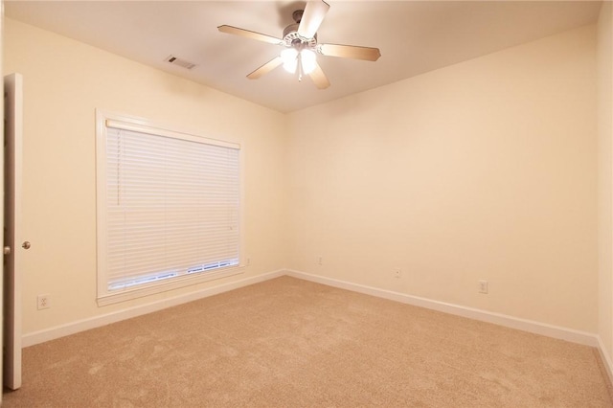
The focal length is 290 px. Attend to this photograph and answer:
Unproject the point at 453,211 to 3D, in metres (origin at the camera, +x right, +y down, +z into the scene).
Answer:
(1.58, 0.08, 3.07)

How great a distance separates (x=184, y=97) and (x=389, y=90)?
2.50 metres

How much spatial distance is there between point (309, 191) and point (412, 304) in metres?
2.12

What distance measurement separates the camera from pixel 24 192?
2344mm

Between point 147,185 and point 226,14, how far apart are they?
1902 mm

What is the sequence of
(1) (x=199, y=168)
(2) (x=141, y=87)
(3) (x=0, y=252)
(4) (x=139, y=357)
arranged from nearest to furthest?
(3) (x=0, y=252) → (4) (x=139, y=357) → (2) (x=141, y=87) → (1) (x=199, y=168)

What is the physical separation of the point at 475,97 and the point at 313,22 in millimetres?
1992

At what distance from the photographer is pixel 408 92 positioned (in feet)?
11.1

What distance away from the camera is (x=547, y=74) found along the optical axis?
256 cm

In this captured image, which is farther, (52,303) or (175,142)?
(175,142)

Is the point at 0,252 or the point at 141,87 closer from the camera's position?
the point at 0,252

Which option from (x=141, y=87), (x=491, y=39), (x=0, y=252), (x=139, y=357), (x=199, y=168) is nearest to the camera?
(x=0, y=252)

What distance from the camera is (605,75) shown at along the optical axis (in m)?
2.09

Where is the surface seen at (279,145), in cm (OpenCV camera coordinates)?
(-45, -97, 471)

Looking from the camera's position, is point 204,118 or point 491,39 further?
point 204,118

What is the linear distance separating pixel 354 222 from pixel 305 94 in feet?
6.16

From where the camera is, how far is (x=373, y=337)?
252 cm

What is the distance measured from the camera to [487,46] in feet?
8.84

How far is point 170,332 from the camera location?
8.53ft

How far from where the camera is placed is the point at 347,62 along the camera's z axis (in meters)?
3.00

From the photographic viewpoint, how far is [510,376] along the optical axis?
6.39ft

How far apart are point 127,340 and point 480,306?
3.33 metres

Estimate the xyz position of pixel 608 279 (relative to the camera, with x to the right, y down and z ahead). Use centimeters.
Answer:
(215, 54, 204)
